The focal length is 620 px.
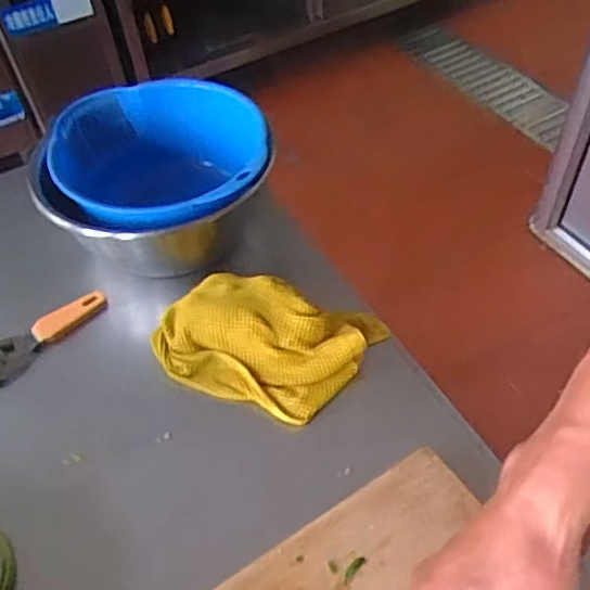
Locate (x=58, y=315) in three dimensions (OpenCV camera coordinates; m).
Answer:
(-0.265, 0.022, 0.695)

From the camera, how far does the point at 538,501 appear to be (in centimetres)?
33.9

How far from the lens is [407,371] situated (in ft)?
2.02

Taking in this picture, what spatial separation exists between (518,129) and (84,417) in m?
2.02

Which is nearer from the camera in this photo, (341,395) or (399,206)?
(341,395)

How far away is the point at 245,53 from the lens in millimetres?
2391

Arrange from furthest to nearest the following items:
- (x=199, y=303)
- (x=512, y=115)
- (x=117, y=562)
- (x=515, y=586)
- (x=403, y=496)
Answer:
(x=512, y=115), (x=199, y=303), (x=117, y=562), (x=403, y=496), (x=515, y=586)

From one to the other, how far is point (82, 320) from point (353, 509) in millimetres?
374

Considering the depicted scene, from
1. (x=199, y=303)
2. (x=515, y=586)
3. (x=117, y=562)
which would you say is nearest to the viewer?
(x=515, y=586)

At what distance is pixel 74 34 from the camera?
2115mm

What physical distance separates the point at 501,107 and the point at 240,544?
6.902 ft

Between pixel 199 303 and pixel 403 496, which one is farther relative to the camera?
pixel 199 303

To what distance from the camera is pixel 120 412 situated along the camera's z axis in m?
0.63

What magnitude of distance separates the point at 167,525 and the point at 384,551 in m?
0.22

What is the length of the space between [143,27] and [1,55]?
58.3cm

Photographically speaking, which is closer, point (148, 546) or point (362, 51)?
point (148, 546)

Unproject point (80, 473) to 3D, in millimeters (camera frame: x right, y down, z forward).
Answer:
(-205, 171, 595)

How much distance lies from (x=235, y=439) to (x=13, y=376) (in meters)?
0.25

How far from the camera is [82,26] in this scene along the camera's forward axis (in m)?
2.15

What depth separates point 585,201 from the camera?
1.65 metres

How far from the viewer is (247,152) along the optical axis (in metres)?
0.81

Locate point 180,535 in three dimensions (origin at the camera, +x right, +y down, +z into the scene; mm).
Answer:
(-112, 235, 608)

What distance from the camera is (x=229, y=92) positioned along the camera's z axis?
2.503 feet
